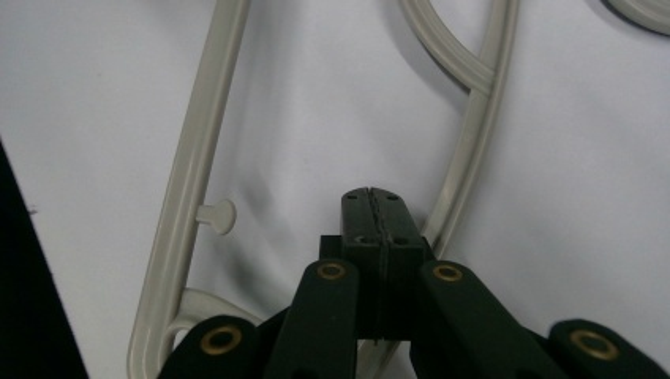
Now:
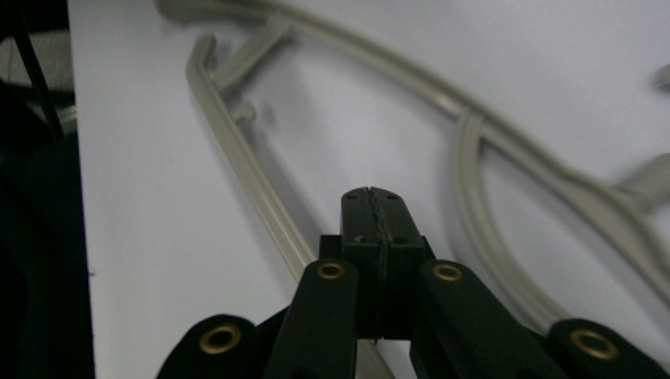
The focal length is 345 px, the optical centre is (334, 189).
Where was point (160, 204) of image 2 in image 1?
[120, 139]
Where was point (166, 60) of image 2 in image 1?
out of view
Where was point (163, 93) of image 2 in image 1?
[93, 22]
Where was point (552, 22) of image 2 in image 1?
out of view
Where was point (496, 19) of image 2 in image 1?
out of view
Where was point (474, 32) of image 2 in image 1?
out of view
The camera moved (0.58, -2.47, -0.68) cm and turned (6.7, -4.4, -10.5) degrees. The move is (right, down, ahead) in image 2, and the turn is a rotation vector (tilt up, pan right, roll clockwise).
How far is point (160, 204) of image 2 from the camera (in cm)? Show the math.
Match in image 1: (120, 139)
Lens distortion: small
Corrected for the turn = (120, 139) rotated by (-6.7, 4.4, 10.5) degrees = (166, 147)
Parallax in y = 147 - 204 = -57 px
Pixels from centre = 147 - 189 = -42 px
Depth = (focal length × move down - pixels from centre × move ahead) / parallax = (345 × (-2.47) - (-42) × (-0.68)) / (-57) = (-852.15 - 28.56) / (-57) = -880.71 / (-57) = 15.5 cm
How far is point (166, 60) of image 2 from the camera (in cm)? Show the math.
Match in image 1: out of view, so can't triangulate
Depth ≈ 18.5 cm
